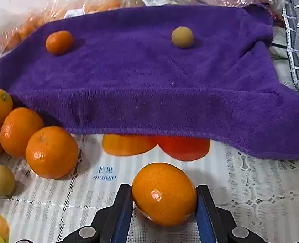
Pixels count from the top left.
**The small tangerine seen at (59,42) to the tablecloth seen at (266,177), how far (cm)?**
29.6 cm

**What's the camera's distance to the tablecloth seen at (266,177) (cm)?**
12.6 cm

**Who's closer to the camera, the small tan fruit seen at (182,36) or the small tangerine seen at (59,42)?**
The small tan fruit

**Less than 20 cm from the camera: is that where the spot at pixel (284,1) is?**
No

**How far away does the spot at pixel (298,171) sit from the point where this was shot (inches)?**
4.9 in

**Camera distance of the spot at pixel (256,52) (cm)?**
17.9 cm

